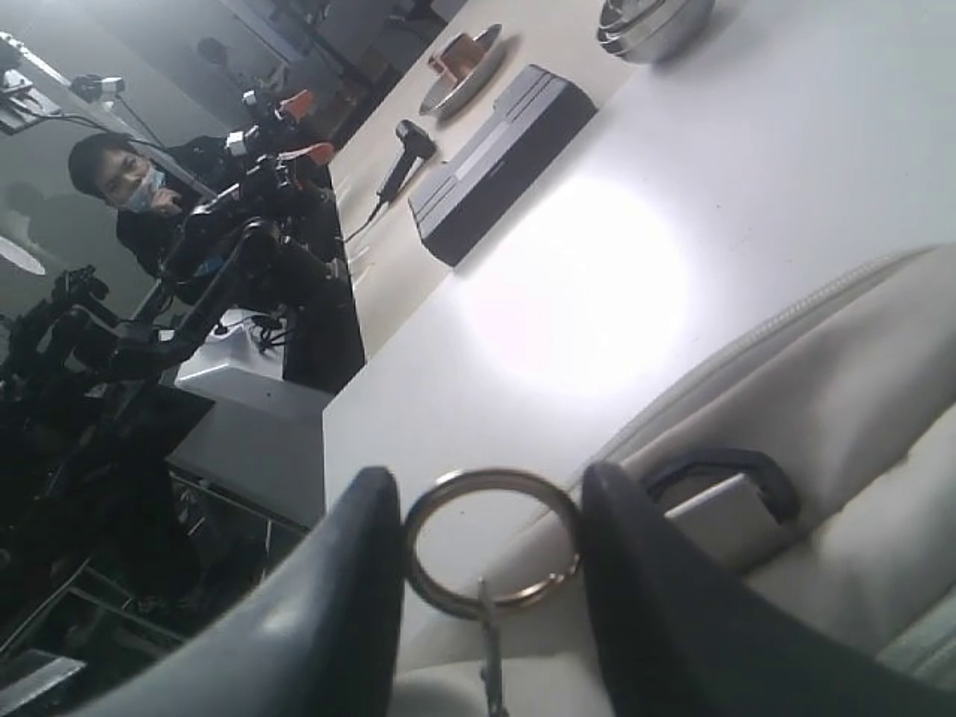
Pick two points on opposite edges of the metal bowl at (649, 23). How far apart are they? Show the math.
Physical span ≈ 11.4 cm
Opposite edges: (596, 32), (695, 32)
Span in pixels = 695 − 596 = 99 px
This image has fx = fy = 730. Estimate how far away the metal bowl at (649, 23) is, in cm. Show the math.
Depth = focal length × physical span ÷ span in pixels = 730 × 11.4 ÷ 99 = 84.1 cm
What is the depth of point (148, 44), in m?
3.400
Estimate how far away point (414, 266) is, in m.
1.086
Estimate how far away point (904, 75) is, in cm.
53.1
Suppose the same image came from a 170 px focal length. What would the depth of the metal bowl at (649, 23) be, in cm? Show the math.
Depth = focal length × physical span ÷ span in pixels = 170 × 11.4 ÷ 99 = 19.6 cm
